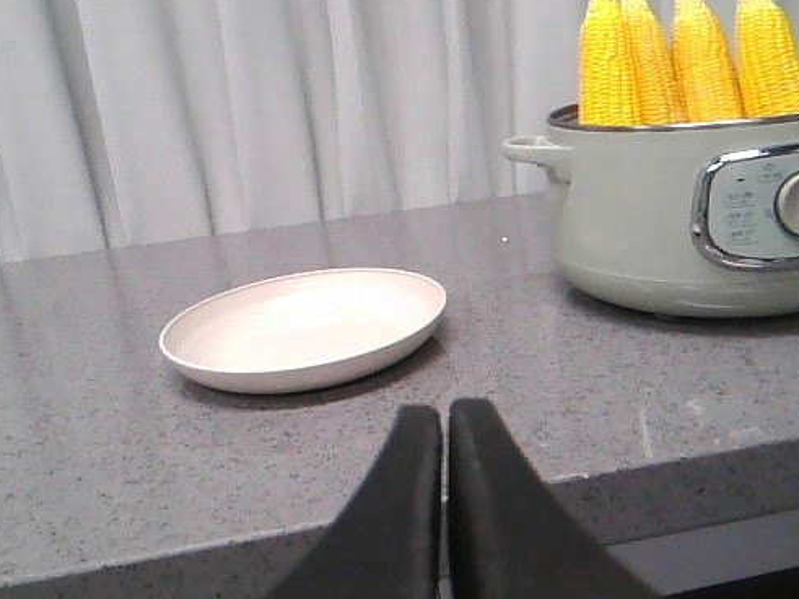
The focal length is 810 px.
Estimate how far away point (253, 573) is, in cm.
36.6
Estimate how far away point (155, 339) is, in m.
0.628
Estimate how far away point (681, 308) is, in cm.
51.7
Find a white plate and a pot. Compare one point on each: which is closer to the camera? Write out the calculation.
White plate: pixel (308, 329), depth ≈ 59.0 cm
Pot: pixel (764, 215), depth ≈ 47.6 cm
Compare the depths: 47.6 < 59.0
Answer: pot
